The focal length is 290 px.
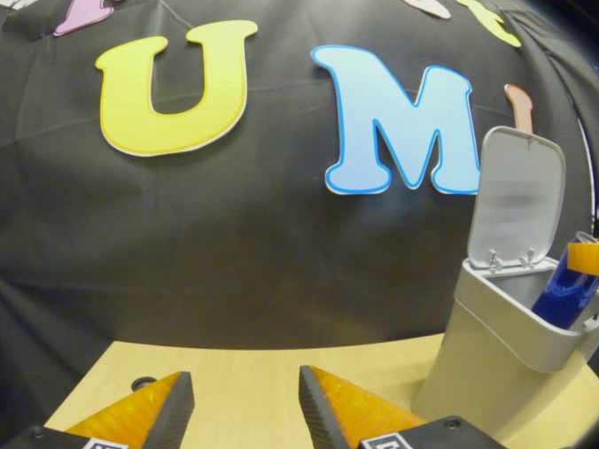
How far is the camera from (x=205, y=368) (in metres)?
0.490

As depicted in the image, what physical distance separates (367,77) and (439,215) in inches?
12.90

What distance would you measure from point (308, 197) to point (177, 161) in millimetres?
241

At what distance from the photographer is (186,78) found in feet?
1.423

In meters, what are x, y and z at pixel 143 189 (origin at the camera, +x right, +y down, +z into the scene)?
(-0.276, -0.079, 0.454)

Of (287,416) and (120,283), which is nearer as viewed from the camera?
(287,416)

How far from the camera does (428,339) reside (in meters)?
0.622

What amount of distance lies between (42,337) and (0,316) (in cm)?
18.4

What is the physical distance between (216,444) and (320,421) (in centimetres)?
38.3

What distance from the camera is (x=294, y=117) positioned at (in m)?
0.472

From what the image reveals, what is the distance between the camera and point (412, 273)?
1.786 feet

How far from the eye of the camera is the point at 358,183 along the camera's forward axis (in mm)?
490

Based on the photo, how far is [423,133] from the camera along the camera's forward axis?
19.01 inches

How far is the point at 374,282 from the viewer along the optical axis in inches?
21.07

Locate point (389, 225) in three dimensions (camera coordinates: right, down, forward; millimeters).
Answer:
(170, -1, 516)

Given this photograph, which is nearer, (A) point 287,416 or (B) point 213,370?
(A) point 287,416

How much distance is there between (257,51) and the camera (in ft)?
1.463

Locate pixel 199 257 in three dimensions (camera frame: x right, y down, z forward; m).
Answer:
(-0.181, 0.067, 0.492)

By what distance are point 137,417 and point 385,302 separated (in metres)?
0.546

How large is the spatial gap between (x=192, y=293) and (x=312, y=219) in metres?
0.280
